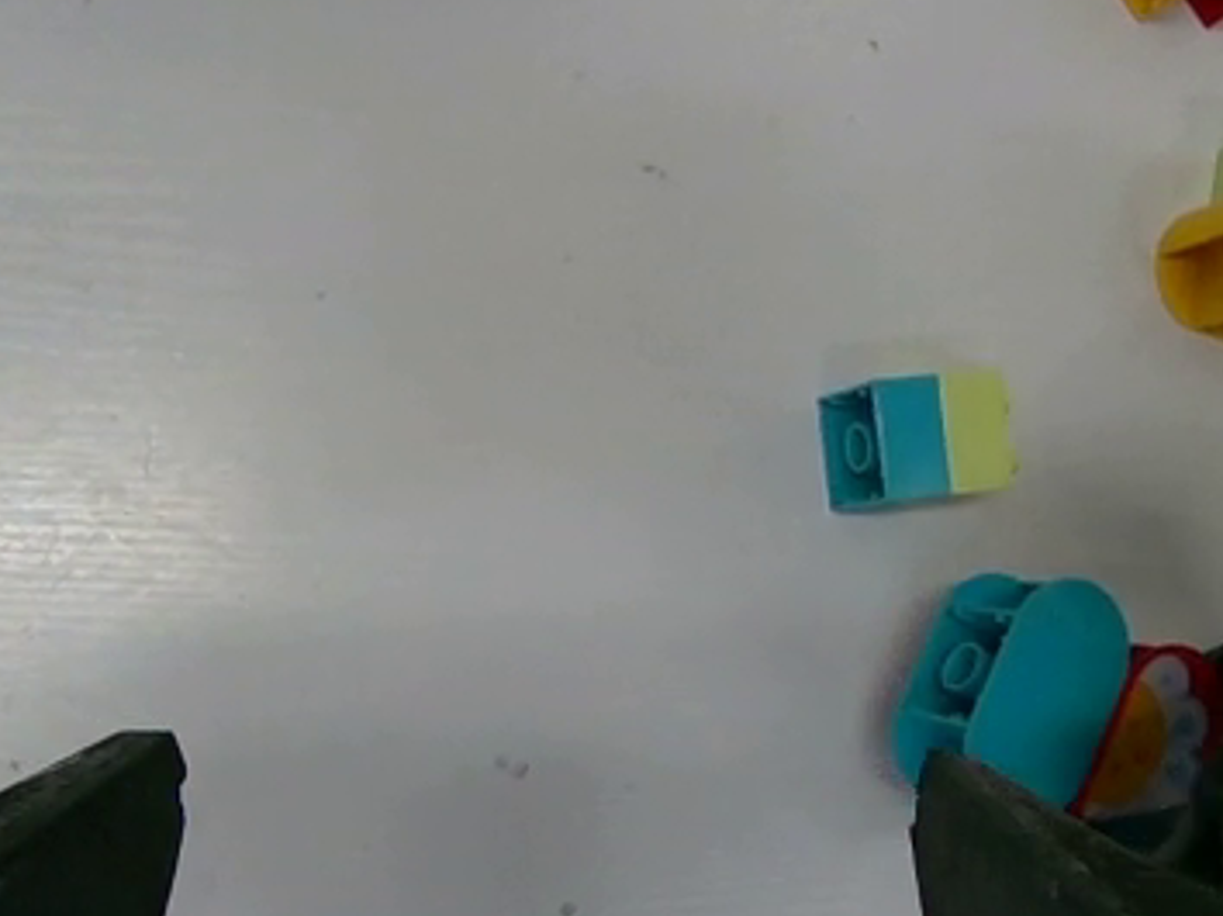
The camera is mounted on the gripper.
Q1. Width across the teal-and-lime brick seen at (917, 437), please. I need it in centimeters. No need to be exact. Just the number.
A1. 3

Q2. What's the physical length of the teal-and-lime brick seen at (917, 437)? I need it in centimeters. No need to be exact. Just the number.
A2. 5

